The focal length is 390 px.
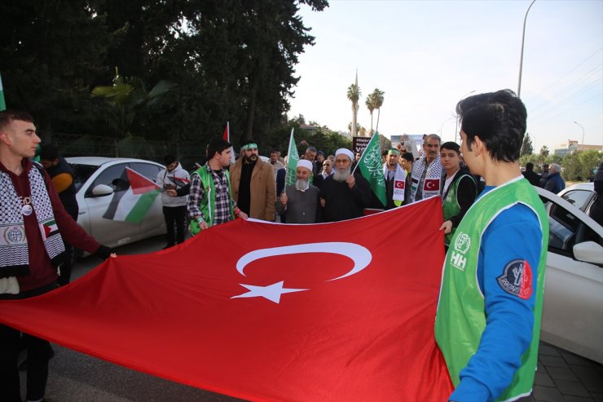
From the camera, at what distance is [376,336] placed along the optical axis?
2.25 meters

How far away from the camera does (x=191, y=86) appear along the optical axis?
1861cm

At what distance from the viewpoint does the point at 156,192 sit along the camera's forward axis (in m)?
7.82

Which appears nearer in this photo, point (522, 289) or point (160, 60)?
point (522, 289)

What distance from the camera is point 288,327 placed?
245cm

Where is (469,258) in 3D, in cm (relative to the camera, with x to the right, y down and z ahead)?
(65, 22, 148)

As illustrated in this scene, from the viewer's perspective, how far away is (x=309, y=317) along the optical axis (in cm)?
255

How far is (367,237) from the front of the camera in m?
3.89

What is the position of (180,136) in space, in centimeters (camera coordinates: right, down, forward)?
(-583, -310, 1866)

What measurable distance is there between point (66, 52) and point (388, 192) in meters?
9.58

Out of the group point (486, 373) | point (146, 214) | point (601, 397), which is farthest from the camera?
point (146, 214)

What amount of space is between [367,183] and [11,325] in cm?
454

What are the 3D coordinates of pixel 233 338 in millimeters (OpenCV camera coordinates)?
(-417, 844, 2371)

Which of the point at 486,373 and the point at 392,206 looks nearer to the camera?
the point at 486,373

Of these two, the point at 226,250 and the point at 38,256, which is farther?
the point at 226,250

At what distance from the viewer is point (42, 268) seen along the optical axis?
282cm

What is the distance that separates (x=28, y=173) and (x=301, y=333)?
2224 mm

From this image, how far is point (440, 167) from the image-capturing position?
5336 mm

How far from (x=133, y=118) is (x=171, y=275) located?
16201mm

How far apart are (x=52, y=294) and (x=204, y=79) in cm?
1779

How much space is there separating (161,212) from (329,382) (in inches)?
274

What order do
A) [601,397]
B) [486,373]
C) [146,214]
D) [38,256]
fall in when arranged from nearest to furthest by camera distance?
[486,373], [38,256], [601,397], [146,214]

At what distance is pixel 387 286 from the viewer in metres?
2.93
